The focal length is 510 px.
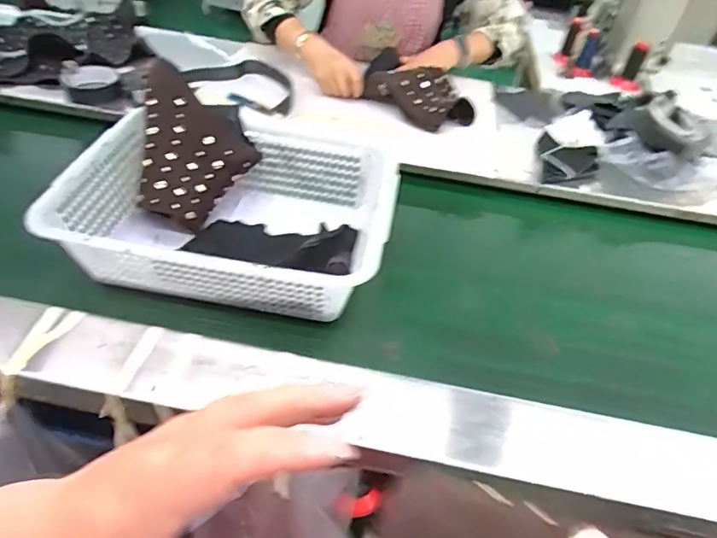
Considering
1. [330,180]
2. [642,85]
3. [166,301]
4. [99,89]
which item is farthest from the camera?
[642,85]

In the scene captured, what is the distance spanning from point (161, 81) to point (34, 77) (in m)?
0.314

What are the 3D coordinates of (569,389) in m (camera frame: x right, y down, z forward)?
(0.248, 0.142, 0.599)

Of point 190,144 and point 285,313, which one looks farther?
point 190,144

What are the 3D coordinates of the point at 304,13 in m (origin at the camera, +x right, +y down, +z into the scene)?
(-0.115, -0.541, 1.079)

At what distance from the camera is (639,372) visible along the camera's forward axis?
2.066 feet

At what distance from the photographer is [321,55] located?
0.959 m

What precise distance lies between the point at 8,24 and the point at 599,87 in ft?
3.986

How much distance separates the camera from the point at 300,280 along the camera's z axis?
54.3 centimetres

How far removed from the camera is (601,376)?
61.6 centimetres

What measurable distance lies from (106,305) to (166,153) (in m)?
0.219

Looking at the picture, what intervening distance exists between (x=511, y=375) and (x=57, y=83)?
0.879 meters

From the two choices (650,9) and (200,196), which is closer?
(200,196)

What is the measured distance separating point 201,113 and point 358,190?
9.85 inches

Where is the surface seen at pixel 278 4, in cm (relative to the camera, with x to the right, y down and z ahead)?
(-15.9, -52.7, 101.8)

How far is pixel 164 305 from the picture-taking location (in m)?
0.657

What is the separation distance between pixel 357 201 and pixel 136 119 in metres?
0.326

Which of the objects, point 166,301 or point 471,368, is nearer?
point 471,368

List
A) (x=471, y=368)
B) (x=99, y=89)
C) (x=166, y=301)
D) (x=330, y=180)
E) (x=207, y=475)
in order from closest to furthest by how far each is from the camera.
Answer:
(x=207, y=475) → (x=471, y=368) → (x=166, y=301) → (x=330, y=180) → (x=99, y=89)

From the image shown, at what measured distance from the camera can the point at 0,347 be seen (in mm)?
523

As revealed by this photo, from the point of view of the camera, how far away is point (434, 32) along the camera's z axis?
3.680 ft

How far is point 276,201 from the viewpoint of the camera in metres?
0.768

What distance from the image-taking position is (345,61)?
90.8cm
